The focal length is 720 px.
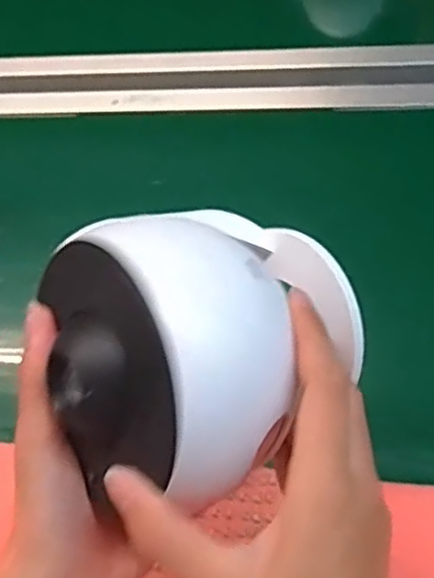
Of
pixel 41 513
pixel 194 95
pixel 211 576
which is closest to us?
pixel 211 576

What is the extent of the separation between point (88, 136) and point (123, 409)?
1.634ft

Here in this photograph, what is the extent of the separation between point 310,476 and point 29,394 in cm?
11.6

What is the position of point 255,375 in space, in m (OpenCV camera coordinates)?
(0.014, 0.030, 0.251)

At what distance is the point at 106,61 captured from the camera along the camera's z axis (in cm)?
79.6

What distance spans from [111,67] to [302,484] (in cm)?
63.9

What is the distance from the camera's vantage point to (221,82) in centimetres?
73.3

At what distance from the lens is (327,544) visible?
23.6cm

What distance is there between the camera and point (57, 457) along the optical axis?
0.937 ft

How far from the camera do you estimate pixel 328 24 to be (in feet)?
3.422

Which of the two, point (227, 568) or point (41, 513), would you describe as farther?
point (41, 513)

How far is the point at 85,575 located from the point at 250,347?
0.117 meters

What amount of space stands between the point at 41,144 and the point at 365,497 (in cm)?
56.2

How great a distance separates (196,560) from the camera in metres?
0.238

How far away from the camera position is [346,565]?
23.7cm

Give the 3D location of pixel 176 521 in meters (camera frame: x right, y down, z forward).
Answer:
(-0.014, 0.079, 0.245)

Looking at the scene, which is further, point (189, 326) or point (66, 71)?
point (66, 71)

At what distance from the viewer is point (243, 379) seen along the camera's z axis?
249 mm

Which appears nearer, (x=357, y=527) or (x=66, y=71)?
(x=357, y=527)

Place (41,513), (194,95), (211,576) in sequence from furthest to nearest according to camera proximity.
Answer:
1. (194,95)
2. (41,513)
3. (211,576)

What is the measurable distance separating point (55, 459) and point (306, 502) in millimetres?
104

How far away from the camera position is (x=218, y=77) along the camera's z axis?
740 millimetres

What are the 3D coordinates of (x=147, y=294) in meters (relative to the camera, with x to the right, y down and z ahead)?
(-0.023, 0.002, 0.243)
